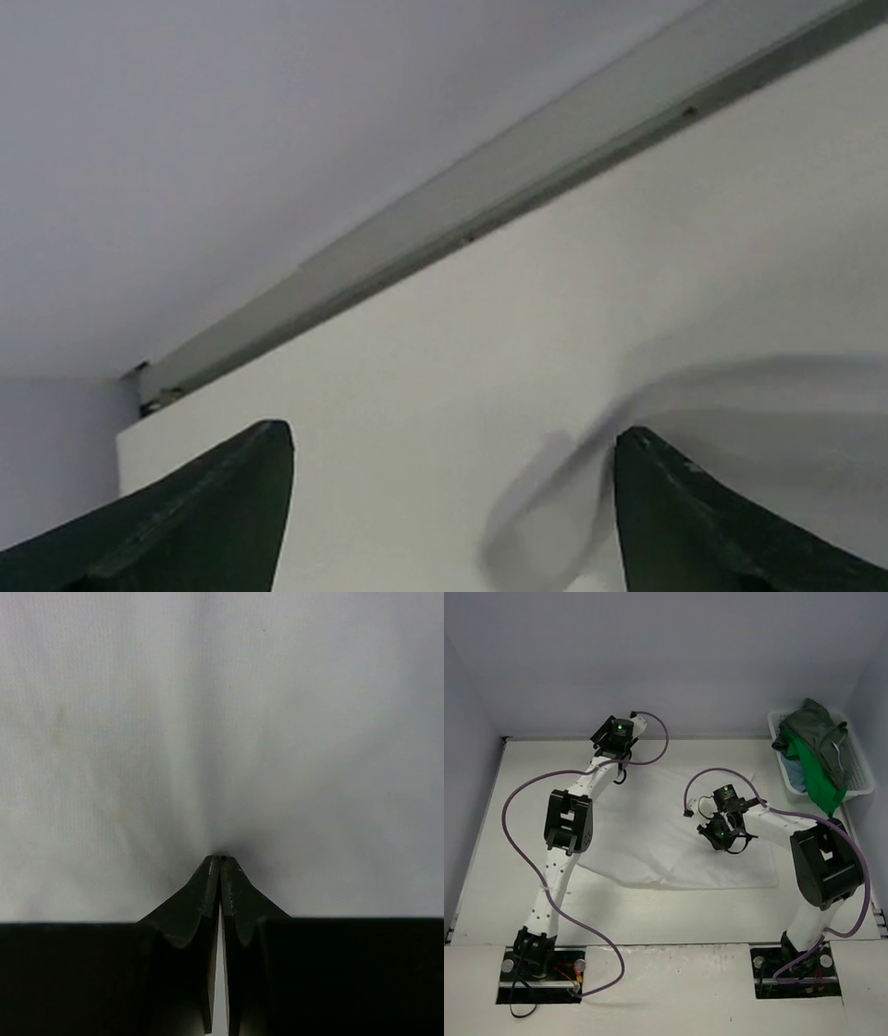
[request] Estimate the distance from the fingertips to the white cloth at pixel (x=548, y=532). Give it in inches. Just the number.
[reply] 2.9
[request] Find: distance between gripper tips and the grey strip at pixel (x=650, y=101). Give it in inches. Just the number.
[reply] 4.0
